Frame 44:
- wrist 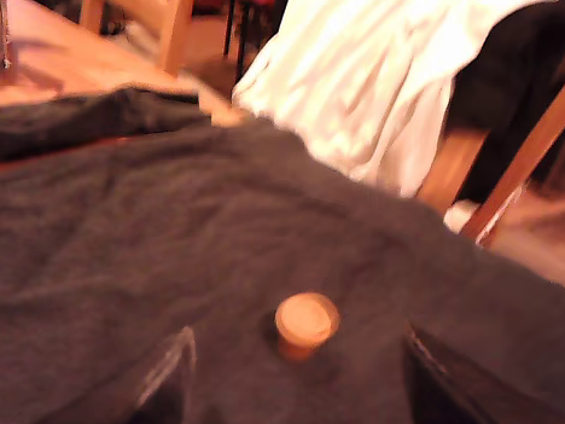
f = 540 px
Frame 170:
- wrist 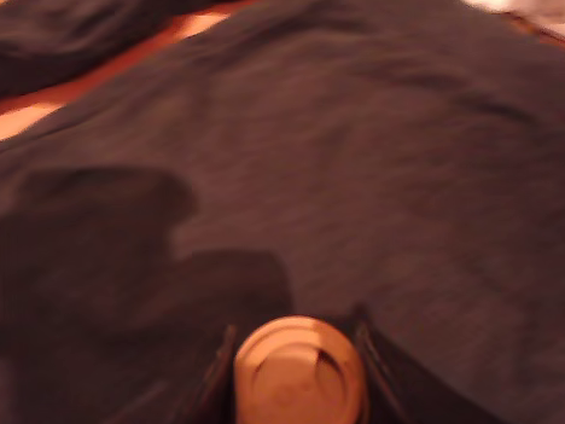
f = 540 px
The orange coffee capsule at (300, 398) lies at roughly 10.2 cm from the camera.
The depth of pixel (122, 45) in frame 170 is 34.3 cm.
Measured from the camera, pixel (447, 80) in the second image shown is 34.0 cm away.
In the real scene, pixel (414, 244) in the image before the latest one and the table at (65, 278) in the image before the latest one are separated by 25.1 cm, point to point.
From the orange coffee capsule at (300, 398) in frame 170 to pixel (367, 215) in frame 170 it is 19.4 cm.
